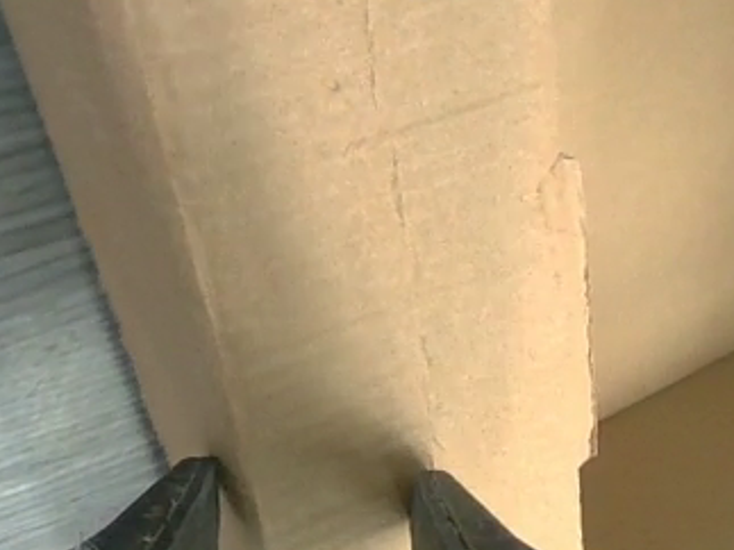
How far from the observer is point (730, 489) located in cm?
23.4

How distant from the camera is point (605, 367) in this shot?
0.260 meters

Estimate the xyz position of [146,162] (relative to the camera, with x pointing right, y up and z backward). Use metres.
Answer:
(-0.028, 0.014, -0.114)

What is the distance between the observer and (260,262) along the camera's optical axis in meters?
0.122

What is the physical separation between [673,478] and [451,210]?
14.3 cm

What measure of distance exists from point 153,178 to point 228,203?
10 mm

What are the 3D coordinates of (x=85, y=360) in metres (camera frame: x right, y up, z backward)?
(-0.063, -0.019, -0.194)

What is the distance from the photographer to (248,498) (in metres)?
0.135

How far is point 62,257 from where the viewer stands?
0.186 metres

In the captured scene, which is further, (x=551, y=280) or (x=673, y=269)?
(x=673, y=269)

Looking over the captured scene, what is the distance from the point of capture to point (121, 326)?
0.186 metres

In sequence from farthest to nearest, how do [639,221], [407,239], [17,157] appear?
[639,221] > [17,157] > [407,239]

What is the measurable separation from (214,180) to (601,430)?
181 millimetres

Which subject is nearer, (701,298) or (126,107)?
(126,107)

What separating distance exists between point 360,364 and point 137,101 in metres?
0.050

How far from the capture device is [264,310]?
0.125 metres

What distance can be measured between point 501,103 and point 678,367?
0.553 feet

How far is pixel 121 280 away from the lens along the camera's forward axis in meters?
0.163

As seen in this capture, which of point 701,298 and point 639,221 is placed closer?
point 639,221

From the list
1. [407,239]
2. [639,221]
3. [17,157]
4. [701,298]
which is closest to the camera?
[407,239]

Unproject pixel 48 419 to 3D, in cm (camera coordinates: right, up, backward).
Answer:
(-7.1, -3.2, -19.3)

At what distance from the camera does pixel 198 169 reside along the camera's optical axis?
11.5 centimetres

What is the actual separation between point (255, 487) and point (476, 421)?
3.9 cm
